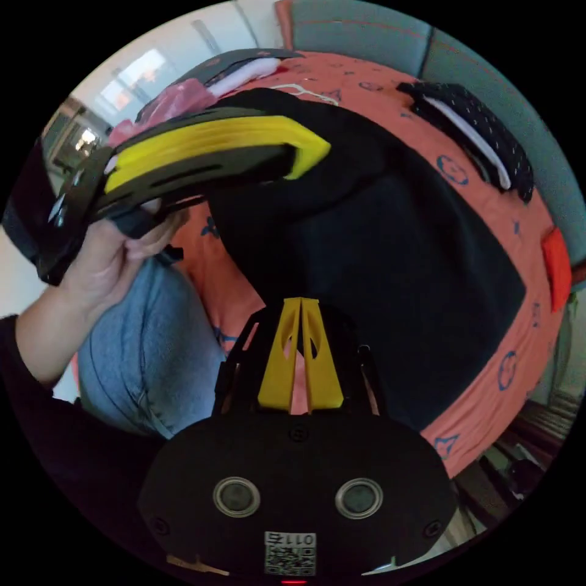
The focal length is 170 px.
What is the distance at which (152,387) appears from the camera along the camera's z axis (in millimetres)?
121

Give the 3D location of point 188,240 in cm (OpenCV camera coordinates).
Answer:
(-16.9, -9.1, 23.5)

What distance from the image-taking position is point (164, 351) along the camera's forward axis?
0.451 ft

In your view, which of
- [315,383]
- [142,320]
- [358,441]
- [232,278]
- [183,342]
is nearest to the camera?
[358,441]

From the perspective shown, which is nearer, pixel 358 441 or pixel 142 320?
pixel 358 441

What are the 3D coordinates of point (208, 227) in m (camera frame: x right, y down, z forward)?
(-0.130, -0.106, 0.229)

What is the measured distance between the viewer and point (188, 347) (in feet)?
0.545

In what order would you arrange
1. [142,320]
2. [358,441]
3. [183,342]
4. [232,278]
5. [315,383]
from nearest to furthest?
[358,441] < [315,383] < [142,320] < [183,342] < [232,278]

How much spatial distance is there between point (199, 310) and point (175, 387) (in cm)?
10.1

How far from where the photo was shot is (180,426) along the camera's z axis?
138 mm

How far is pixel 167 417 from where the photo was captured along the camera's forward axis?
5.05 inches

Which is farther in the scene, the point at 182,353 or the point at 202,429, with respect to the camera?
the point at 182,353

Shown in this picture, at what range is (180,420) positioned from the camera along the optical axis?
13.9 cm

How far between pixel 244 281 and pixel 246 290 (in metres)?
0.013

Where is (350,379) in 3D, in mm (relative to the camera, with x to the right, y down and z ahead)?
(24, 35, 66)

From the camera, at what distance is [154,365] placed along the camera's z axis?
0.416 feet

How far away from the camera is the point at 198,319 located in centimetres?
19.5

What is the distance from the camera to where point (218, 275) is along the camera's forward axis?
22.1 centimetres

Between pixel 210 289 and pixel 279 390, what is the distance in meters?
0.200

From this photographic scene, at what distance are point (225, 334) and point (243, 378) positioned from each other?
16.6 centimetres

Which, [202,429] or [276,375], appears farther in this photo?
[276,375]

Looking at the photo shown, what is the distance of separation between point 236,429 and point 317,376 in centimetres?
3.8

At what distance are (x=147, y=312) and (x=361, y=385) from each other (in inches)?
7.14
